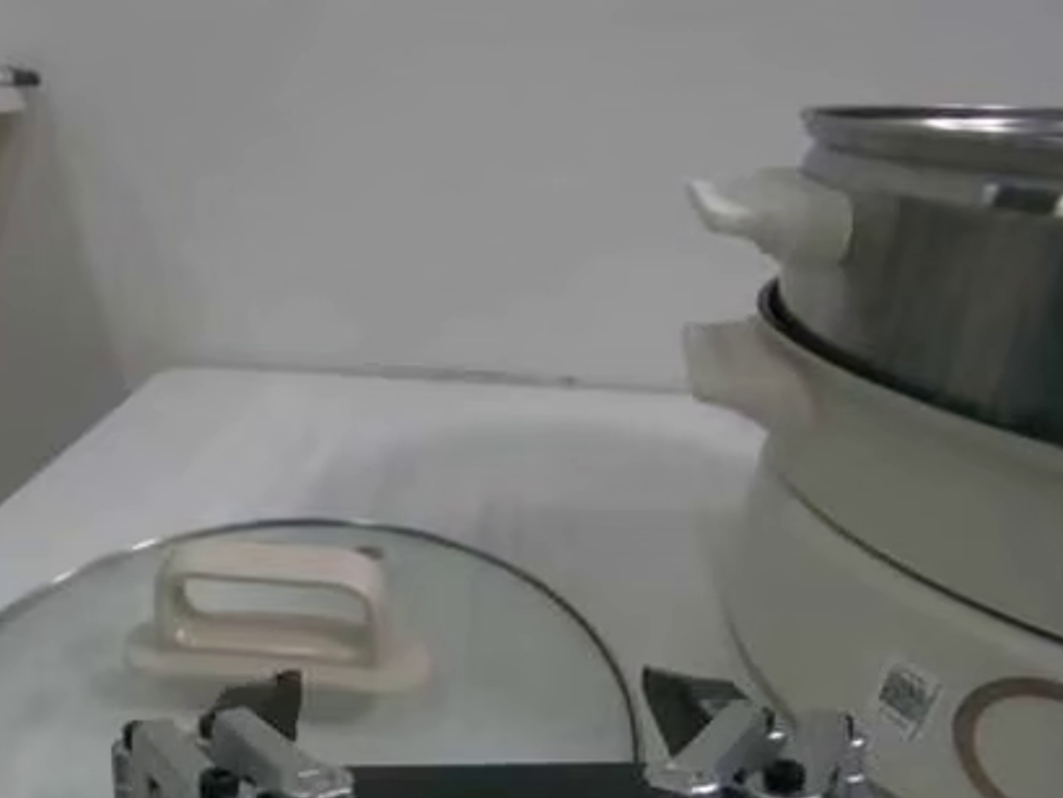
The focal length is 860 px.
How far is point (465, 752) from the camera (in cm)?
32.4
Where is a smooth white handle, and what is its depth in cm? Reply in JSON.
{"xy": [771, 205], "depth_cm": 27.9}
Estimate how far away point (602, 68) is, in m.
0.579
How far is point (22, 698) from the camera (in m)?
0.342
